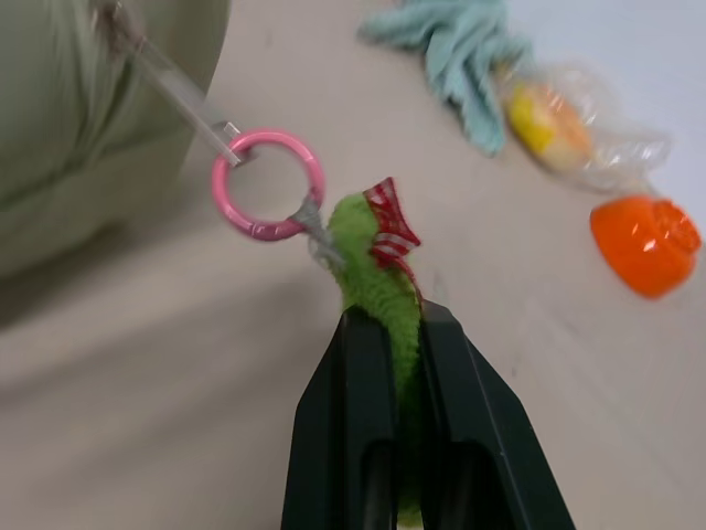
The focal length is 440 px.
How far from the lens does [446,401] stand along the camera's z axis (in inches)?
2.49

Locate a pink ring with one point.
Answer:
(268,184)

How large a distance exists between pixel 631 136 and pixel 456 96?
0.17 m

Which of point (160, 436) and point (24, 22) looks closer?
point (24, 22)

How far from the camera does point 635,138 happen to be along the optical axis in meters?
0.41

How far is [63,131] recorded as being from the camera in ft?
0.34

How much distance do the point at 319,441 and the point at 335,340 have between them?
0.062 ft

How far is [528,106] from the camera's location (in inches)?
15.87

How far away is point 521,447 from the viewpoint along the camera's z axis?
6.1 centimetres

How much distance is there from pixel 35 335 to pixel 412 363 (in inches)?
5.89

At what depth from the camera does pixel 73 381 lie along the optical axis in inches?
6.10

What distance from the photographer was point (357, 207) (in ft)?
0.28

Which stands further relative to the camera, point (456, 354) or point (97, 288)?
point (97, 288)

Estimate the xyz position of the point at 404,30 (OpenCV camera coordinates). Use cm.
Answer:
(4.9, -21.2, 39.5)

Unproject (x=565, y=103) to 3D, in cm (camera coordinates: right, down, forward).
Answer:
(20.5, -15.3, 41.5)

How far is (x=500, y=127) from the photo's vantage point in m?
0.40

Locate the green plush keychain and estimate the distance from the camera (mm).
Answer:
[374, 282], 78 mm

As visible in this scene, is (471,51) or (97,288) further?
(471,51)

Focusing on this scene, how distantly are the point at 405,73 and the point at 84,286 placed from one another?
1.090 feet
